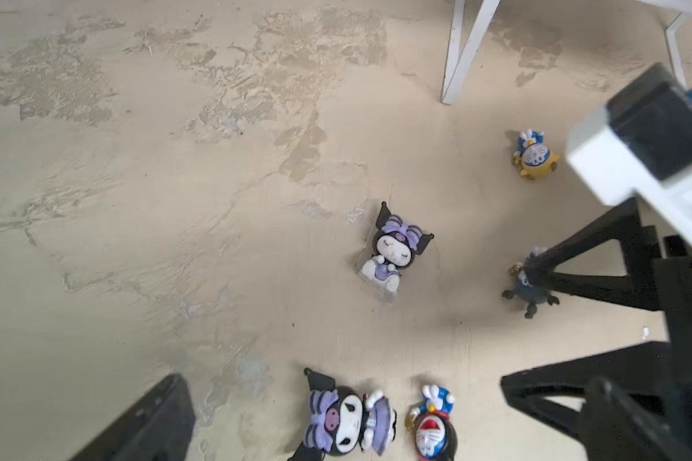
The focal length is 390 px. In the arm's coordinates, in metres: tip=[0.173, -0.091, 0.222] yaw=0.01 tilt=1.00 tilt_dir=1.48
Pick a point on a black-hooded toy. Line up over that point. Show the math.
Black-hooded toy: pixel (349, 421)
Where the gripper would land: (350, 414)
Gap right in the image ≈ 0.000 m
Gap up in the image ≈ -0.004 m
Image right, in the arm's axes = (cos(yaw), sin(yaw)) = (cos(0.01), sin(0.01)) = (1.000, 0.010)
Image up, in the arm's axes = (-sin(yaw), cos(yaw)) = (-0.010, 1.000)
Move = gap right × image right + gap up × image up = 0.000 × (1.000, 0.010) + (-0.004) × (-0.010, 1.000) = (0.000, -0.004) m
New position = tip + move = (0.173, -0.091) + (0.000, -0.004) = (0.173, -0.095) m
Length of the move = √(0.000² + (-0.004)²) = 0.004 m
Lined up before the move (within 0.02 m)? 0.004 < 0.02, so yes
